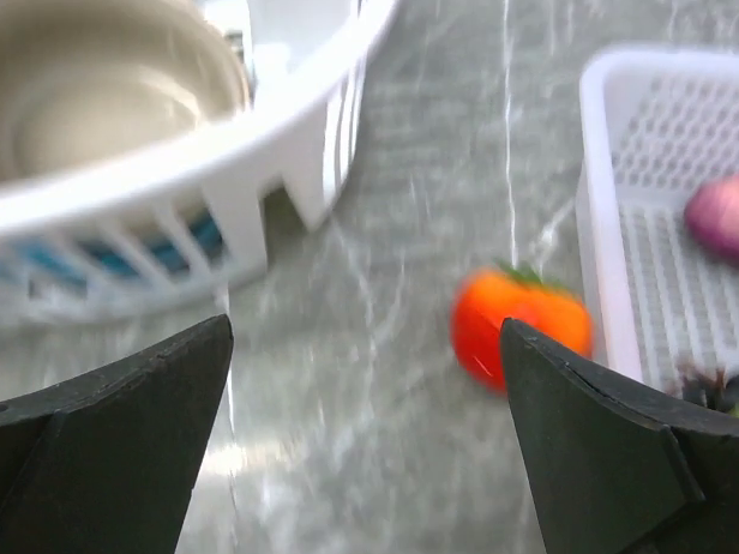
Is it the surface at [653, 501] or the surface at [40, 19] that's farther from the camera?

the surface at [40, 19]

Straight-line distance, the surface at [116, 293] to the surface at [653, 501]?

~27.9 cm

I need to know which of the surface at [116, 293] and the surface at [409, 104] is farther from the camera.

the surface at [409, 104]

